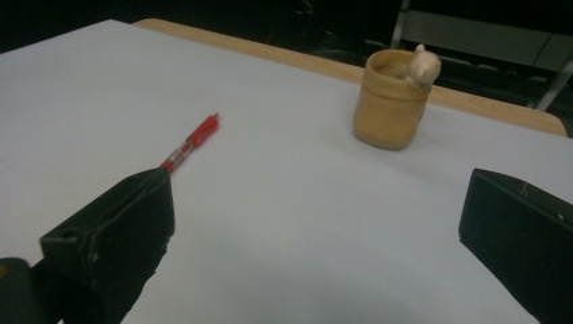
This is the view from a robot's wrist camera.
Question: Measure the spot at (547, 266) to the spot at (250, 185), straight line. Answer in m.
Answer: 0.230 m

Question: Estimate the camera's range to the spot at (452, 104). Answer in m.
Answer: 0.433 m

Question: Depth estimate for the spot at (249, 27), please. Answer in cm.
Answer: 160.1 cm

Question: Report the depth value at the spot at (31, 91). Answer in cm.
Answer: 39.4 cm

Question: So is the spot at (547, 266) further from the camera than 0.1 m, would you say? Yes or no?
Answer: no

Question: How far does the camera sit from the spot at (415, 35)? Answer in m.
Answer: 1.613 m

